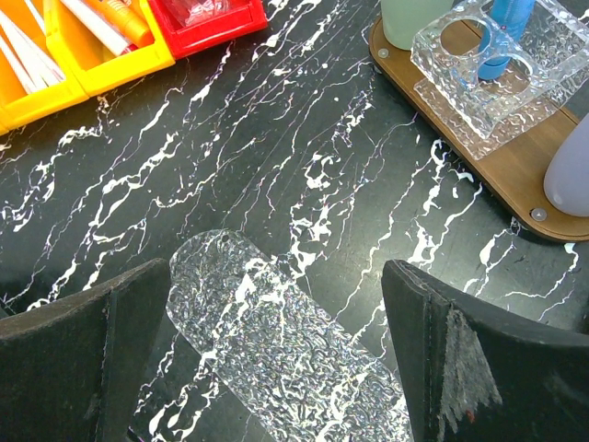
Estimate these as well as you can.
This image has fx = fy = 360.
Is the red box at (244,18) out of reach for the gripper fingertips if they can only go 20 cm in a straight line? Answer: Yes
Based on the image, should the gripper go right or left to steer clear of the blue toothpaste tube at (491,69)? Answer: Left
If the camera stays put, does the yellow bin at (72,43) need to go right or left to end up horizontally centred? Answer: Right
